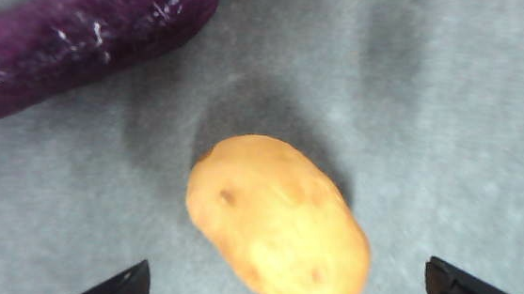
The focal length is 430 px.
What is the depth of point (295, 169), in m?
0.171
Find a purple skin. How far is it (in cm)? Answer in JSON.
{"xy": [128, 11], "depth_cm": 15.9}
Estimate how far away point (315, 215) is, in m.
0.169
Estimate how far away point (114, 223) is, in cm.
20.2
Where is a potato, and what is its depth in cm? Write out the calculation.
Position in the image: (278, 221)
Endpoints: (236, 274), (330, 180)
Apparent size = √((330 - 236)² + (274 - 180)²) = 133 px
Physical size ≈ 5.5 cm
Depth = focal length · physical size / apparent size = 430 · 5.5 / 133 = 17.8 cm
